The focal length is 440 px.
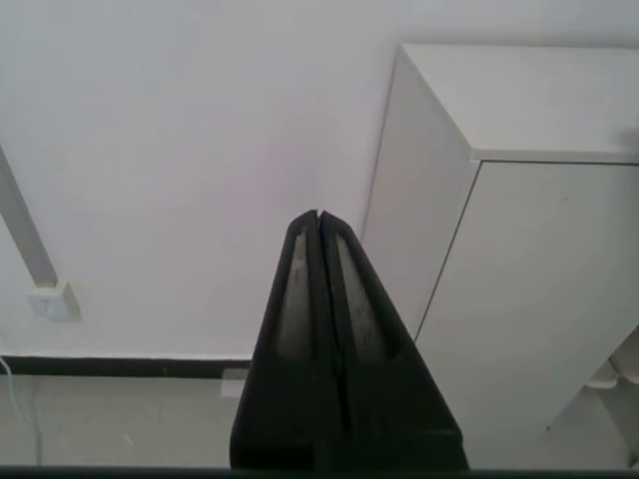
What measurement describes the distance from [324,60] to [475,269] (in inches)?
13.81

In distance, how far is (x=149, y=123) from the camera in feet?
2.098

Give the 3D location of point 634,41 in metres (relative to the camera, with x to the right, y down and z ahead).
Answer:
(0.420, -0.265, 0.629)

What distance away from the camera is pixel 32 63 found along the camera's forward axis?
22.53 inches

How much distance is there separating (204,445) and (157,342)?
0.254 meters

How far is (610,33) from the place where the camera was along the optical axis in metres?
0.619

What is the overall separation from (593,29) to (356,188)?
37.8 centimetres

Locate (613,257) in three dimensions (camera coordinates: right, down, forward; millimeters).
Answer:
(288, 18, 457)

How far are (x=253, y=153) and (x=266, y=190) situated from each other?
0.234 feet

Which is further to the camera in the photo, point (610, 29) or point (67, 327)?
point (67, 327)

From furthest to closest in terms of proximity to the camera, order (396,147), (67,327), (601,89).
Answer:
1. (67,327)
2. (396,147)
3. (601,89)

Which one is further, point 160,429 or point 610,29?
point 160,429

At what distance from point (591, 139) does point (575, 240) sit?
9.8 cm

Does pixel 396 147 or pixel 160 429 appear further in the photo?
pixel 160 429

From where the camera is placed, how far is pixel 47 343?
3.150ft

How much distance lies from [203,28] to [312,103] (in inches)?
7.01

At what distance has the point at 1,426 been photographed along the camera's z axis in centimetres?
94.0

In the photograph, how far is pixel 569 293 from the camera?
48.8 cm

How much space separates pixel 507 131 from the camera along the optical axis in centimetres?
38.6

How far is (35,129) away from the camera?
0.631 m

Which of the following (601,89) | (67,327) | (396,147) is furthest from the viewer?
(67,327)

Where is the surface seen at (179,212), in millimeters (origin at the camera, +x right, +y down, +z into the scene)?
(-246, -47, 747)

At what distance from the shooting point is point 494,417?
2.247ft
